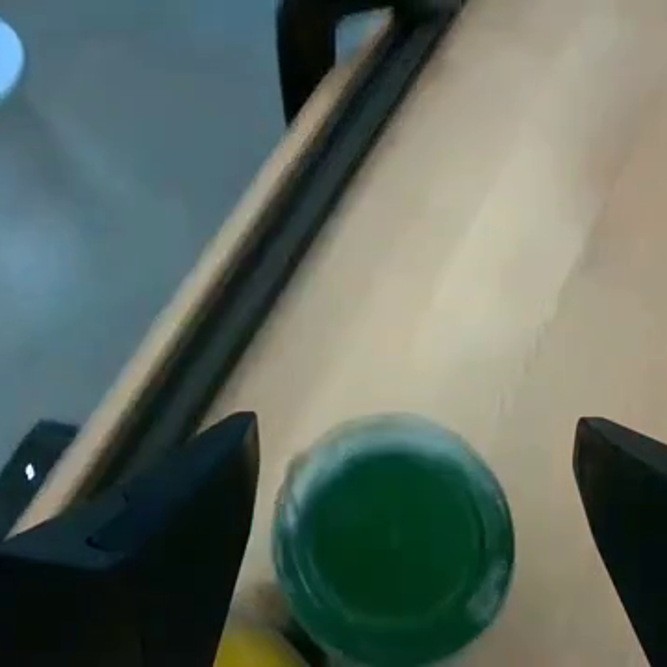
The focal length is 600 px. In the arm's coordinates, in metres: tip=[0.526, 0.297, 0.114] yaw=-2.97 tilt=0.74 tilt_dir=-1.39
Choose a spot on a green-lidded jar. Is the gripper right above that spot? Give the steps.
Green-lidded jar: at (393, 540)
Where the gripper would land: (402, 447)
Error right in the image ≈ -0.002 m
Error up in the image ≈ -0.016 m
Image right, in the arm's axes = (cos(yaw), sin(yaw)) = (cos(-2.97), sin(-2.97)) = (-0.985, -0.171)
Image up, in the arm's axes = (-sin(yaw), cos(yaw)) = (0.171, -0.985)
Move = error right × image right + error up × image up = -0.002 × (-0.985, -0.171) + (-0.016) × (0.171, -0.985) = (-0.001, 0.016) m
Target = tip + move = (0.526, 0.297) + (-0.001, 0.016) = (0.525, 0.313) m
Distance to move = √((-0.001)² + 0.016²) = 0.016 m
Lined up (within 0.02 m)? 0.016 < 0.02, so yes
